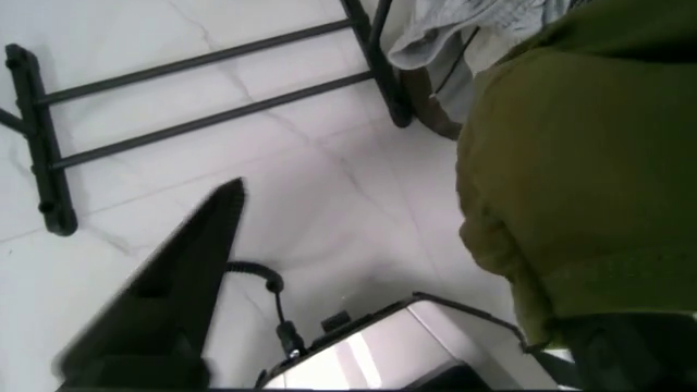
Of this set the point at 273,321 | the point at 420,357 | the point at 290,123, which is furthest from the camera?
the point at 290,123

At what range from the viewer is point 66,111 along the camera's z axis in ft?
2.338

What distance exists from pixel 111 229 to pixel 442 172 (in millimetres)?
701

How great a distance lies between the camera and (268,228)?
72.2 cm

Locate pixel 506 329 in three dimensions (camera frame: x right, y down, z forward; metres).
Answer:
(0.226, 0.186, 0.495)

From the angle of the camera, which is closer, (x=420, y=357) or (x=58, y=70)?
(x=420, y=357)

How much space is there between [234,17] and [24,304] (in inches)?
28.31

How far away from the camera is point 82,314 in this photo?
0.638 meters

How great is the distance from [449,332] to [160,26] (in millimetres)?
860

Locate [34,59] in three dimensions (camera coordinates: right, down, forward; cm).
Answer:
(-65.6, -29.1, 72.4)

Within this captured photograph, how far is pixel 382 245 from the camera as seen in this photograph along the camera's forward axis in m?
0.748

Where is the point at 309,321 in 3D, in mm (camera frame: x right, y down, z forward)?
(-75, 245, 693)

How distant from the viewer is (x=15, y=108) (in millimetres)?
698

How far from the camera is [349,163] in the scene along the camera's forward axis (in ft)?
2.561

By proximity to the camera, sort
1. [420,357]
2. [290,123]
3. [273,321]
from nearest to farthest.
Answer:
[420,357], [273,321], [290,123]

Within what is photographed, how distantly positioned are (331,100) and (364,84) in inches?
3.55

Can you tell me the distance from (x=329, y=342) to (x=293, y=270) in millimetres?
261

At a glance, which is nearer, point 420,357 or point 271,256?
point 420,357

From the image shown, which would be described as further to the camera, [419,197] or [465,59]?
[419,197]

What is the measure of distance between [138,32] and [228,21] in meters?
0.197

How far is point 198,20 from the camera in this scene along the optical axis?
80.1 cm

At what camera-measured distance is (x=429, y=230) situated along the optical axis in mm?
768

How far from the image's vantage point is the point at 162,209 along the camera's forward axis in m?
0.698
